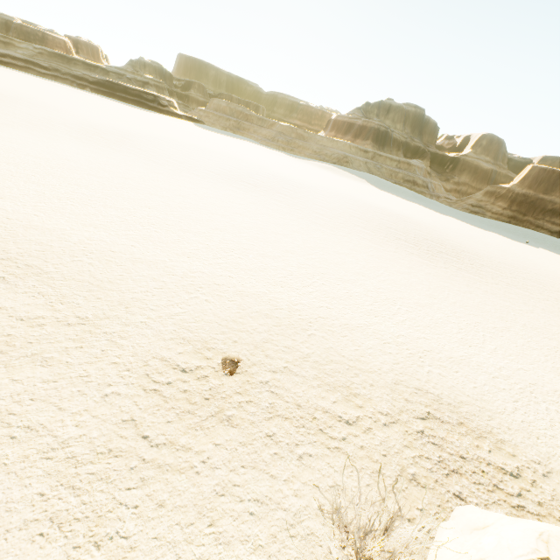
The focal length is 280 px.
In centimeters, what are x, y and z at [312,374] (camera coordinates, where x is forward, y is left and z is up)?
(697, -82, -236)

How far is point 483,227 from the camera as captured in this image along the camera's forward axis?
55.3 meters

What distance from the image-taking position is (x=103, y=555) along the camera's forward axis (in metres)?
3.37

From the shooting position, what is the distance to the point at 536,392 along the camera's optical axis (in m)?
9.05

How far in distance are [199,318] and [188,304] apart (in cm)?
65

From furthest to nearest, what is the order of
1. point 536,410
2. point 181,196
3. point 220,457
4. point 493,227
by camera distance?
point 493,227
point 181,196
point 536,410
point 220,457

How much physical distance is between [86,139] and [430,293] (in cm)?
2939

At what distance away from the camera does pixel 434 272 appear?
58.6ft

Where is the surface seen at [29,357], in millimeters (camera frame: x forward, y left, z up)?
(5320, 4763, -1471)

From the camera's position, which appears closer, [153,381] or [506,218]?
[153,381]

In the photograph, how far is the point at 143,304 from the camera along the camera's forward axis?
753cm

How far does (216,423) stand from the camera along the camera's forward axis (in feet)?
17.1

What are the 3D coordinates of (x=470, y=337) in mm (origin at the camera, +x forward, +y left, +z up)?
(11203, -7615, -2293)

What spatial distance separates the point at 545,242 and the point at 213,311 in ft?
240

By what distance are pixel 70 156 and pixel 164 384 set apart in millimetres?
19835

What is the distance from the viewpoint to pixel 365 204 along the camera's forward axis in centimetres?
3703

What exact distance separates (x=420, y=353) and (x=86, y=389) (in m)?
9.08

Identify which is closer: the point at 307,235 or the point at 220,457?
the point at 220,457

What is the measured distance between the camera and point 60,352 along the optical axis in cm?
560

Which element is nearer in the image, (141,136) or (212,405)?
(212,405)

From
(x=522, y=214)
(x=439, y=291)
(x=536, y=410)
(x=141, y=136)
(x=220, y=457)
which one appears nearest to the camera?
(x=220, y=457)

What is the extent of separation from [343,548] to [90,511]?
139 inches

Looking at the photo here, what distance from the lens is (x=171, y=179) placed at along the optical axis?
20109 mm
